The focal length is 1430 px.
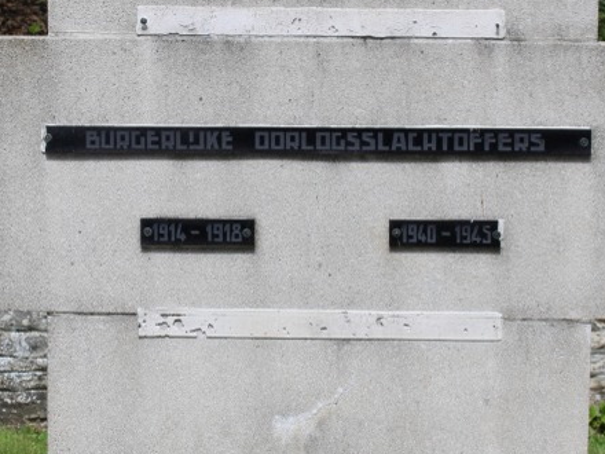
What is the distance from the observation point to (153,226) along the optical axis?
19.1 ft

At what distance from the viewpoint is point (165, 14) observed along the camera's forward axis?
5779 mm

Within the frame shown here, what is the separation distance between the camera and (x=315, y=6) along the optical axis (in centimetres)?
582

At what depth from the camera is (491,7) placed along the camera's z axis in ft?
19.1

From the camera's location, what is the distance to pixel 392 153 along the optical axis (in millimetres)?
5847

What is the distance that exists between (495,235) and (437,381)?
644mm

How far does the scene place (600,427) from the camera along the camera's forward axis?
33.1 ft

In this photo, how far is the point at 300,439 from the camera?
19.4 ft

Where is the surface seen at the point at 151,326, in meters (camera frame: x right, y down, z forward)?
(-0.62, 0.41, 5.85)

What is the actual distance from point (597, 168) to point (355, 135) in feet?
3.25

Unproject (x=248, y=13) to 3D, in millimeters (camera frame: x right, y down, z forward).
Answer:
(-220, -864, 5792)

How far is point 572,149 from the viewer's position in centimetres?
584

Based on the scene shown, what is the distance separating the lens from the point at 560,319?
5908 millimetres

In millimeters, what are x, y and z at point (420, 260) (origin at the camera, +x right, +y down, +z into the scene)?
(481, 139, 5882)
